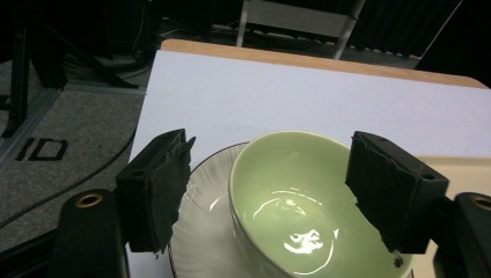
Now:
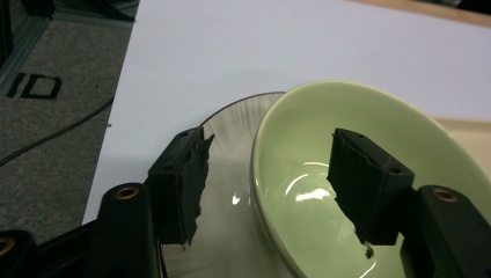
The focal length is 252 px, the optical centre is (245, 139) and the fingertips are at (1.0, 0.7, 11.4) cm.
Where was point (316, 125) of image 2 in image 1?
[286, 158]
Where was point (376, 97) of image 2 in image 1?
[326, 143]
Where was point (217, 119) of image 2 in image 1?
[208, 163]
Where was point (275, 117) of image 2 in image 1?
[252, 148]
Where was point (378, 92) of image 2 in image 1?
[327, 139]
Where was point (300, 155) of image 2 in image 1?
[271, 185]
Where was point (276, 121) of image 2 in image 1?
[252, 150]
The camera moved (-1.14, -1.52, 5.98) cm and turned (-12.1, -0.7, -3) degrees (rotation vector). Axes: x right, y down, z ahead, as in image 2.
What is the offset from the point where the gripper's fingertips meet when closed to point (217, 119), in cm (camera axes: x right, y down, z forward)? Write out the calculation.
In image 1: (208, 163)
Lens distortion: small, but the shift is too small to rely on once the turn is undone
Depth by eye ~ 16.1 cm
Right of the camera = (x - centre x) * depth / focal length = (217 - 245) * 16.1 / 252 = -1.8 cm
Down from the camera = (y - centre y) * depth / focal length = (119 - 139) * 16.1 / 252 = -1.3 cm
Offset = (right, down, depth) - fingertips = (-1.8, -1.3, 16.1) - (1.0, 0.7, 11.4) = (-2.8, -2.0, 4.7) cm
Would closing now pinch that exact spot? no
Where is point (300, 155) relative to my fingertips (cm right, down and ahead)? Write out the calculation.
In image 1: (271, 185)
Lens distortion: small
Without the rotation = (271, 185) rotated by (12.1, 0.7, 3) degrees = (273, 133)
Parallax in x = 273 - 300 = -27 px
Pixels from centre = 273 - 245 = 28 px
Depth = (focal length * move right - pixels from centre * move ahead) / parallax = (252 * (-1.14) - 28 * 5.98) / (-27) = (-287.28 - 167.44) / (-27) = -454.72 / (-27) = 16.8 cm
Right of the camera = (x - centre x) * depth / focal length = (300 - 245) * 16.8 / 252 = 3.7 cm
Down from the camera = (y - centre y) * depth / focal length = (155 - 139) * 16.8 / 252 = 1.1 cm
Offset = (right, down, depth) - fingertips = (3.7, 1.1, 16.8) - (1.0, 0.7, 11.4) = (2.7, 0.4, 5.4) cm
Would closing now pinch that exact spot? no
